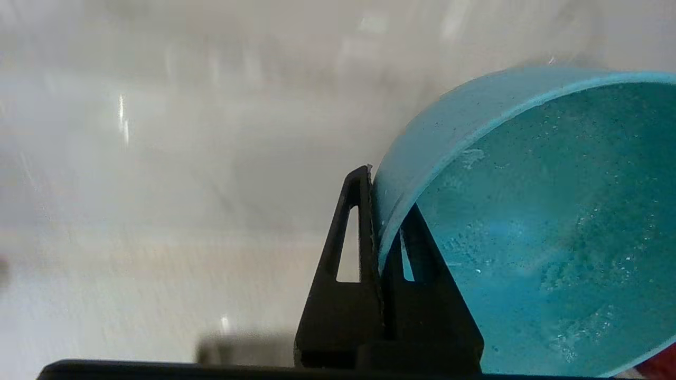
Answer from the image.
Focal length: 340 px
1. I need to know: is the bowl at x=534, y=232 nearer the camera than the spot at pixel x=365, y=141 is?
yes
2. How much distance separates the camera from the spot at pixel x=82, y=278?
16.4 in
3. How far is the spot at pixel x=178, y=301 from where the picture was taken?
16.6 in
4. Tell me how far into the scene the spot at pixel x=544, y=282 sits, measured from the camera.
6.6 in
